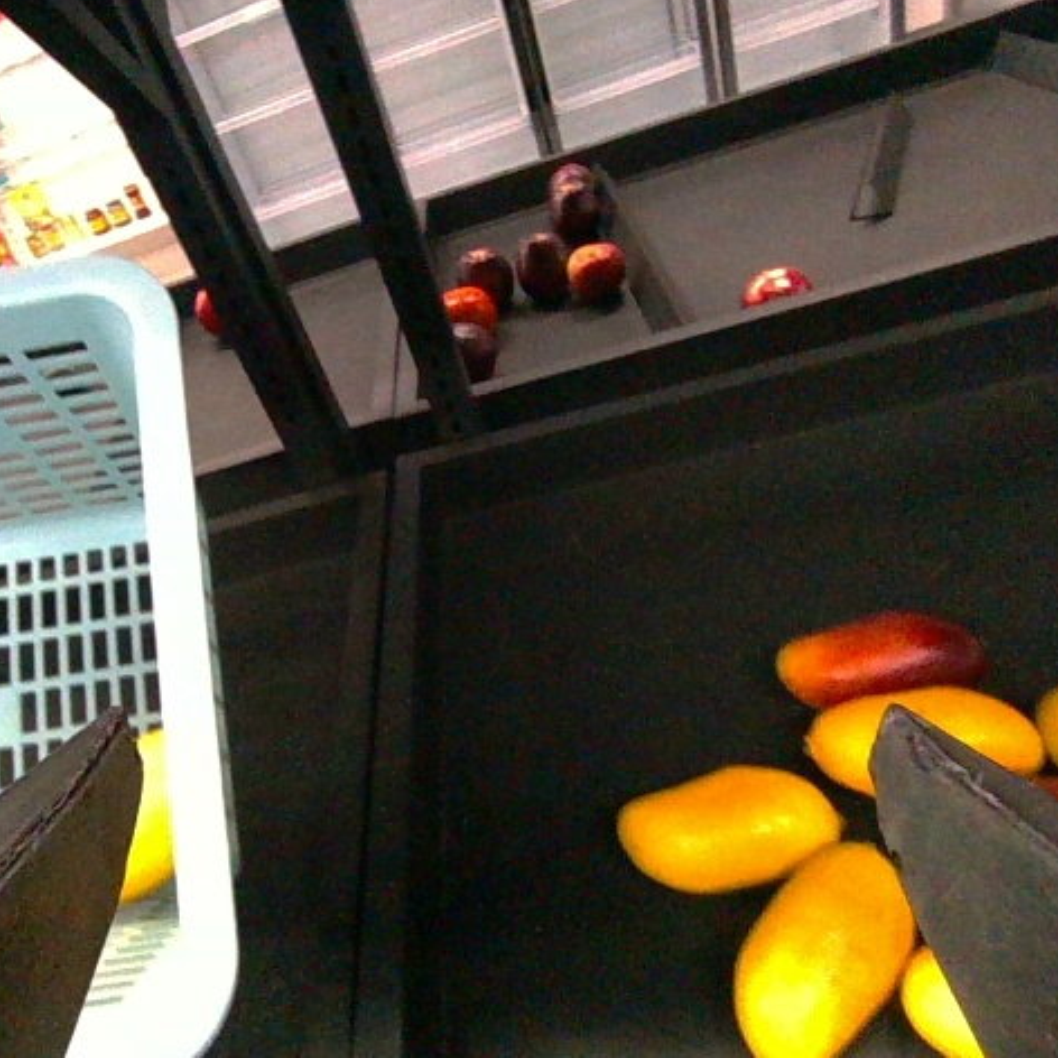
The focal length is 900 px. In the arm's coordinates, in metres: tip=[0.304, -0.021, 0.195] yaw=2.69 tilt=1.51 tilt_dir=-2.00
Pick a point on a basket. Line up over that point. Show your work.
Basket: pixel (175, 657)
Where the gripper would land: below the image
Error right in the image ≈ -0.130 m
Error up in the image ≈ 0.159 m
Image right, in the arm's axes = (cos(yaw), sin(yaw)) = (cos(2.69), sin(2.69)) = (-0.900, 0.436)
Image up, in the arm's axes = (-sin(yaw), cos(yaw)) = (-0.436, -0.900)
Move = error right · image right + error up · image up = -0.130 · (-0.900, 0.436) + 0.159 · (-0.436, -0.900) = (0.048, -0.200) m
Goal = tip + move = (0.304, -0.021) + (0.048, -0.200) = (0.352, -0.221) m
Length of the move = √(0.048² + (-0.200)²) = 0.206 m
Already lined up (within 0.02 m)? 0.206 ≥ 0.02, so no
